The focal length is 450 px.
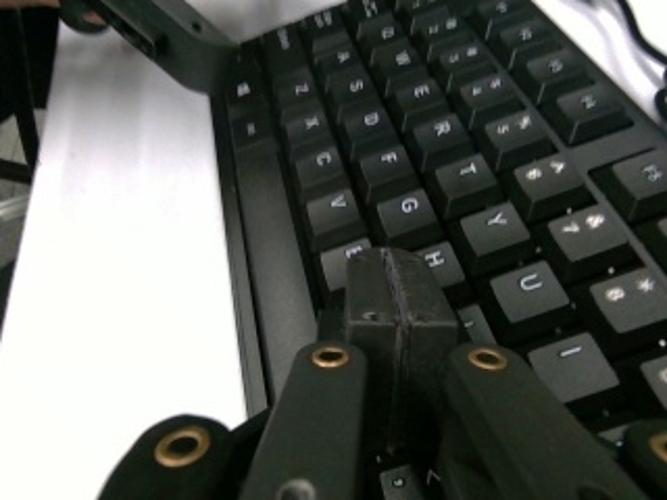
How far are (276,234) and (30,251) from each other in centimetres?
11.4

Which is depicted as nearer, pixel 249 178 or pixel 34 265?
pixel 249 178

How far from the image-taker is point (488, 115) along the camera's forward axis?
139 mm

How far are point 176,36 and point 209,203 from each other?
62 mm

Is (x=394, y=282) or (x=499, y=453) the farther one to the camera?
(x=394, y=282)

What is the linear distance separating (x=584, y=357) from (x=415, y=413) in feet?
0.146

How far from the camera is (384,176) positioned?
5.34 inches

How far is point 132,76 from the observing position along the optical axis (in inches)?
9.18

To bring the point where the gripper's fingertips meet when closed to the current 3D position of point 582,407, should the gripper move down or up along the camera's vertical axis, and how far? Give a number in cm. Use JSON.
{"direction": "down", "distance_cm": 2.6}

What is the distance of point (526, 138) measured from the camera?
0.128 meters

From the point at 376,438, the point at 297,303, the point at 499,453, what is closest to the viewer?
the point at 499,453

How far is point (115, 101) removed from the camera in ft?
0.737

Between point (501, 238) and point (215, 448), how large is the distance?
8.7cm

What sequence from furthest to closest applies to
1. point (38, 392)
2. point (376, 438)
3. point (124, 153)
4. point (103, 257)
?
point (124, 153) → point (103, 257) → point (38, 392) → point (376, 438)

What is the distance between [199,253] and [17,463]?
81 millimetres

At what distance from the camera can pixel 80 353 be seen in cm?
14.9

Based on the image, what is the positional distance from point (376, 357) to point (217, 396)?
0.074 m

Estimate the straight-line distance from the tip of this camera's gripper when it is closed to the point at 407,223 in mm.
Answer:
21

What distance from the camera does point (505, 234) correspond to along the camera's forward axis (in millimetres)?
115

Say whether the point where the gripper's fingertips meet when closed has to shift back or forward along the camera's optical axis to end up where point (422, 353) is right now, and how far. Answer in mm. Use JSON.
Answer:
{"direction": "back", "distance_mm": 41}

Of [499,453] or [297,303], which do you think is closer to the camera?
[499,453]

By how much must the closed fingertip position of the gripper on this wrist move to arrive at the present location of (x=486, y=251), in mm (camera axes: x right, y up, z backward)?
(29, 6, -1)

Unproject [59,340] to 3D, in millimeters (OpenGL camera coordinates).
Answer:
(-93, -31, -154)

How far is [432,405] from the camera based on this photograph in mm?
75

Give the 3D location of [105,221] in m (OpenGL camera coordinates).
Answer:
(-0.090, 0.011, -0.180)

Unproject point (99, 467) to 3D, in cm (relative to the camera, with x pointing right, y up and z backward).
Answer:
(-6.5, -6.1, -12.6)

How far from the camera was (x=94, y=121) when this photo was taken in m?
0.220
